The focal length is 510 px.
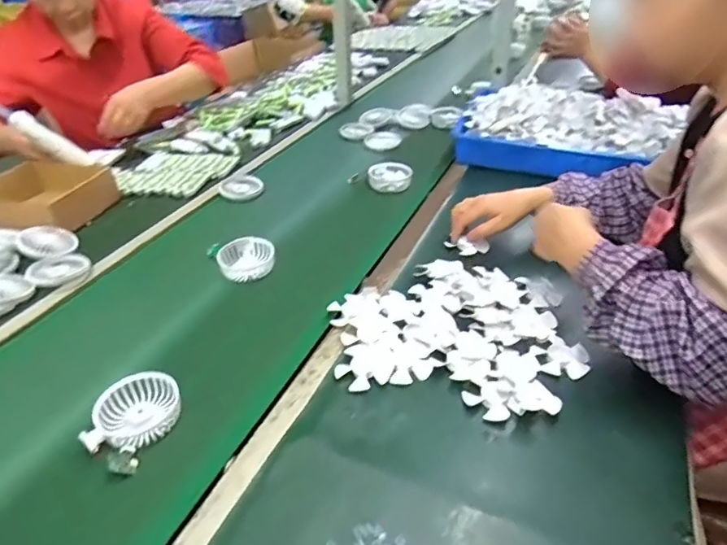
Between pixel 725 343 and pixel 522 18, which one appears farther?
pixel 522 18

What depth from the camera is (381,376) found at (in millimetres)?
609

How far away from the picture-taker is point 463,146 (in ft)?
3.65

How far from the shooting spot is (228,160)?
3.742 feet

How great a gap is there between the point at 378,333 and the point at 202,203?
1.718ft

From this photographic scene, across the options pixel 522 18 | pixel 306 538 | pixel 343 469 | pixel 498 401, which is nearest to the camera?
pixel 306 538

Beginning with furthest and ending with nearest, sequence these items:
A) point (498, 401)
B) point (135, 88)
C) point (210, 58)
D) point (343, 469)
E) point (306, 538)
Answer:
point (210, 58)
point (135, 88)
point (498, 401)
point (343, 469)
point (306, 538)

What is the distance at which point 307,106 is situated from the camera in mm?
1422

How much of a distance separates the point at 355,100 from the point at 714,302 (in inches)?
48.37

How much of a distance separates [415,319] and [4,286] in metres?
0.61

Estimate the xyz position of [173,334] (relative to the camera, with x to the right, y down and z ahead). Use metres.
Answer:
(-0.296, 0.097, 0.787)

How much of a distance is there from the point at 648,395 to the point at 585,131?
2.326 ft

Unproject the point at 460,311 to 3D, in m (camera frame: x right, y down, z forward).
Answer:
(0.134, 0.054, 0.698)

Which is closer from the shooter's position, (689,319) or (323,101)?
(689,319)

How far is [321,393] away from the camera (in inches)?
23.42

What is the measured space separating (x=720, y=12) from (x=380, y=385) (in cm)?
52.5

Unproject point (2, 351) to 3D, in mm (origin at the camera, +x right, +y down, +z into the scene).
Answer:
(-454, 100, 636)

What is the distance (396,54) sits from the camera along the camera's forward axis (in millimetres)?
2020

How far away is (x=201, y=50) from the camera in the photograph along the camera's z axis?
1229 mm

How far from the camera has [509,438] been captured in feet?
1.81

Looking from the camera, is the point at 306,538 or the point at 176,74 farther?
the point at 176,74

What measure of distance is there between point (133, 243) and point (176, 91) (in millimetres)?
461

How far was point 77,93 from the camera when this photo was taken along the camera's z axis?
4.062 feet
